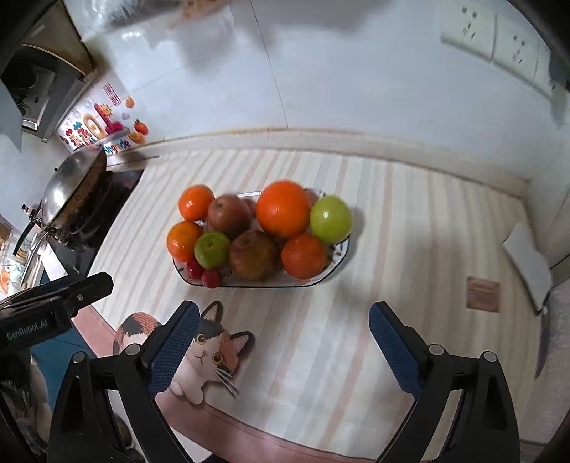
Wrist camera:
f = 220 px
Could you estimate how far the surface at column 420, row 302 is from the camera, in inches? Roughly is fine. Say it as you would aloud.
Ten inches
Which is further off, the surface at column 114, row 167 or the surface at column 346, row 94?
The surface at column 114, row 167
Where along the depth axis is the surface at column 364, row 340, counting from the camera, in inches? Roughly is fine. Say it as you would aloud.
Nine inches
the depth at the surface at column 342, row 108, in inches? Roughly is fine. Say it as you would aloud.
Thirteen inches
I want the one farther from the camera, the surface at column 410, row 83 or the surface at column 197, row 90.
The surface at column 197, row 90
